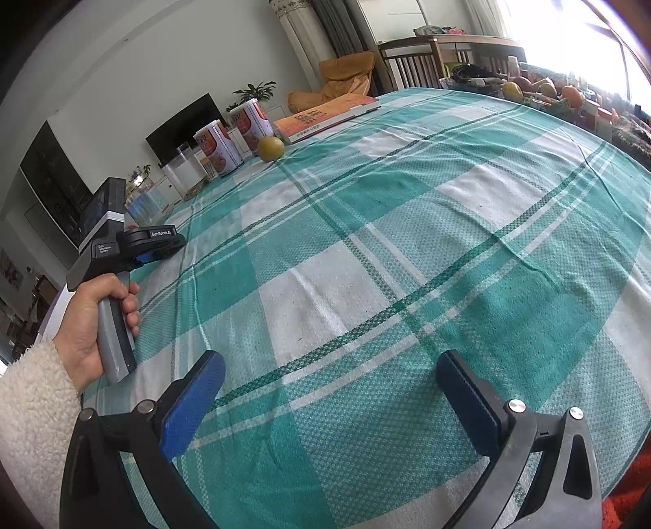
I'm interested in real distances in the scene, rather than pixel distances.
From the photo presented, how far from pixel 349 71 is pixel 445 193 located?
2268mm

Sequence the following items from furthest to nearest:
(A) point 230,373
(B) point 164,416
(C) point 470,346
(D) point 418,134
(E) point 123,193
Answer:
(D) point 418,134 > (E) point 123,193 > (A) point 230,373 > (C) point 470,346 > (B) point 164,416

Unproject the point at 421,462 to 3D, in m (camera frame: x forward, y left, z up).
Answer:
(0.084, -0.041, -0.081)

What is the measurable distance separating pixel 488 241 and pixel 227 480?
22.1 centimetres

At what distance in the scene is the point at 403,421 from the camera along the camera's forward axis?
3.91 inches

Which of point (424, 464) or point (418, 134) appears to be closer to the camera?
point (424, 464)

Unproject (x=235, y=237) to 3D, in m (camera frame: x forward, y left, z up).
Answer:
(0.265, 0.105, 0.048)

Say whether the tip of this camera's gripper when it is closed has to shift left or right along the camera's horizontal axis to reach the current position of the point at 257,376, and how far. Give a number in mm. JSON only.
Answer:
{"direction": "left", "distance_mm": 46}

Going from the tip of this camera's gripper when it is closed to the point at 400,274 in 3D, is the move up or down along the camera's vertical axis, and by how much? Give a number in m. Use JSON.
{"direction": "up", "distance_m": 0.040}

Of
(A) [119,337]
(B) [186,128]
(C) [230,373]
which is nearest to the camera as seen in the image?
(C) [230,373]

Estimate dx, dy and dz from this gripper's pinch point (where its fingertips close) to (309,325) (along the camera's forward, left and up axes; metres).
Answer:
(0.026, 0.014, 0.008)

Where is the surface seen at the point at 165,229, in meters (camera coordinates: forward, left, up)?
(0.251, 0.197, 0.061)

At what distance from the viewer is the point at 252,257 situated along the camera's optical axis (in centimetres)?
22.9

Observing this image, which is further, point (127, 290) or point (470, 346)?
point (127, 290)

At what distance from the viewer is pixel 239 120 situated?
411 millimetres

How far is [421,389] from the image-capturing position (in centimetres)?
10.6

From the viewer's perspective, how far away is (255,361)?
15.1 centimetres

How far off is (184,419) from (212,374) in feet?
0.109

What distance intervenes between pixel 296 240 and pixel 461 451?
0.198 meters

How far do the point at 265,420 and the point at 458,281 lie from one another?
0.137m

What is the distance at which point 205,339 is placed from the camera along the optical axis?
0.180 meters

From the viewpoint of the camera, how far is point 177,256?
0.306 meters

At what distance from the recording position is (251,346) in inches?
6.30

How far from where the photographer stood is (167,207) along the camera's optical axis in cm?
47.9

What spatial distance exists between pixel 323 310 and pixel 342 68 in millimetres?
2428

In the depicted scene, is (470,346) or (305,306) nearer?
(470,346)

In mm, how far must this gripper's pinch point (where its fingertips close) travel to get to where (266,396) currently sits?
49
